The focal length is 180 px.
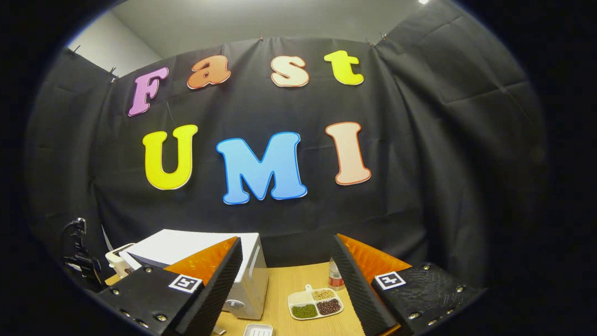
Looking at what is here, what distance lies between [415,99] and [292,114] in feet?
2.059

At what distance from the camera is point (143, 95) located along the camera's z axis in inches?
22.69

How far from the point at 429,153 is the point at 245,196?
83.5cm

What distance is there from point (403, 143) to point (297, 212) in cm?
61.1

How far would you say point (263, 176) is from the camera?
2.282 ft

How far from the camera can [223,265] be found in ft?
0.309

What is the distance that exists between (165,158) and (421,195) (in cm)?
119.7

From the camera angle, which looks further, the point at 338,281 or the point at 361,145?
the point at 361,145

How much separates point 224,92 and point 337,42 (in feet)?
2.522

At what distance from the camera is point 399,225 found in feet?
2.371

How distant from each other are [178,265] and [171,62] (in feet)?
3.637

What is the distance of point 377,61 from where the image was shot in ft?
2.603

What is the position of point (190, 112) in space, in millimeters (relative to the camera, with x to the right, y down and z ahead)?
(-474, -279, 637)

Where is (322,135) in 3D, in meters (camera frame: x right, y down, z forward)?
(0.105, -0.159, 0.739)

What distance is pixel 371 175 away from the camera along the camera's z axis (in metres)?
0.747

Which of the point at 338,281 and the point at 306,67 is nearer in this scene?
the point at 338,281

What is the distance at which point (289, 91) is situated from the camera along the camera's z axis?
732 mm

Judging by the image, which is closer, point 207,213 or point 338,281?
point 338,281

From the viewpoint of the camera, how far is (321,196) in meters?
0.719

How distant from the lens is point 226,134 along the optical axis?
68.0cm

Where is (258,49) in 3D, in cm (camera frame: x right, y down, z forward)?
(-19.8, -71.7, 72.4)
